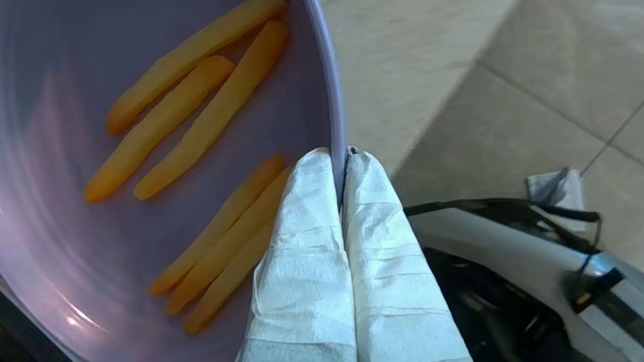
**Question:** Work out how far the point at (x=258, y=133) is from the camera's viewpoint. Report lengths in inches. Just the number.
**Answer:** 6.4

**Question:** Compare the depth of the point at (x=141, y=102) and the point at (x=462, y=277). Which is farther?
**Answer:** point at (x=462, y=277)

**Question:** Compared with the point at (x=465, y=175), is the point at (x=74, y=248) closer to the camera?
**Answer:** Yes

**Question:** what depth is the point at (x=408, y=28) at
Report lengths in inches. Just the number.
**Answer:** 10.4

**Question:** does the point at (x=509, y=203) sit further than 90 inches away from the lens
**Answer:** No

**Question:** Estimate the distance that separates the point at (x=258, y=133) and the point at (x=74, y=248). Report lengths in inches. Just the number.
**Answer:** 4.1

